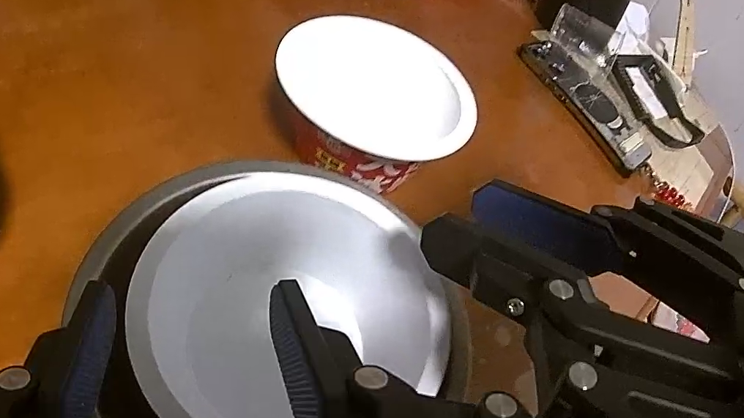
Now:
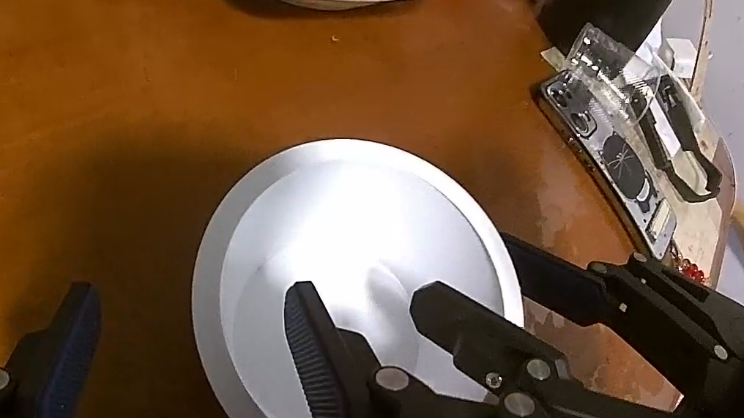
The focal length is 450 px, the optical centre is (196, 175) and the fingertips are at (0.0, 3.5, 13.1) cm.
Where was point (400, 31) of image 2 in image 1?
[417, 7]
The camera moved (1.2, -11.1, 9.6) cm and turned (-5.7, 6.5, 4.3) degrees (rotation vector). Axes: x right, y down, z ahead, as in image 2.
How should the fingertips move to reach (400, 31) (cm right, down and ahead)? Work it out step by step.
Match in image 1: (417, 7)
Lens distortion: too large to triangulate
Depth ~ 26.9 cm
Right of the camera ~ 13.7 cm
Down from the camera ~ -9.7 cm
From the fingertips = (right, down, depth) - fingertips = (13.7, -9.7, 26.9) - (0.0, 3.5, 13.1) = (13.7, -13.2, 13.8) cm
Would the fingertips close on that exact spot? no
